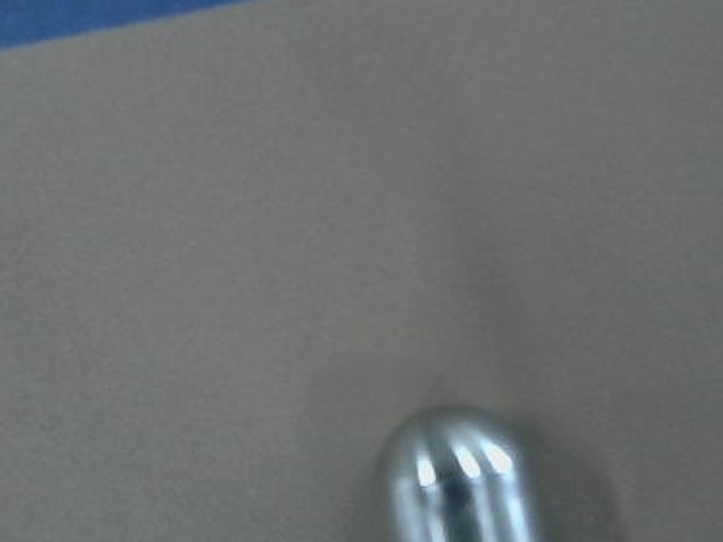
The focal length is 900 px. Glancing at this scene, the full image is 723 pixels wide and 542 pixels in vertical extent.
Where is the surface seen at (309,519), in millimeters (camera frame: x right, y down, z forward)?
(-9, 42, 154)

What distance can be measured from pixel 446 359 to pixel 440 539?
29 mm

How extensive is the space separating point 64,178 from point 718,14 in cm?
11.2

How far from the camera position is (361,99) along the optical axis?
149 millimetres

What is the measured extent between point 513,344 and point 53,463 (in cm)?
8.0

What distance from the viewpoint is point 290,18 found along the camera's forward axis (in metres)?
0.149

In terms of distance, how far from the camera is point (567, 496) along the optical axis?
0.150 metres

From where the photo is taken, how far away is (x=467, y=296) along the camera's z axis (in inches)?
5.88

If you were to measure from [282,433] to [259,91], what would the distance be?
0.187ft

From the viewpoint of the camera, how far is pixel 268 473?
0.506 ft

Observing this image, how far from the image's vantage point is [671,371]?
14.7cm

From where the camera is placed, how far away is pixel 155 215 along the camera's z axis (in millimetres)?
153

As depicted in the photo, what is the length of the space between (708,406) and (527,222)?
44 mm

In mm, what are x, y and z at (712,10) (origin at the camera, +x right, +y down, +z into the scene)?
(58, -43, 143)

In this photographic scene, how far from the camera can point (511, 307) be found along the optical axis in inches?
5.86

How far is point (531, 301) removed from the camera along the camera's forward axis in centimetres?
14.9

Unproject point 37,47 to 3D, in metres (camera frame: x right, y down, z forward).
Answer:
(-0.053, -0.037, 0.152)

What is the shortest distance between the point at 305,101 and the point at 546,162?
0.136 feet
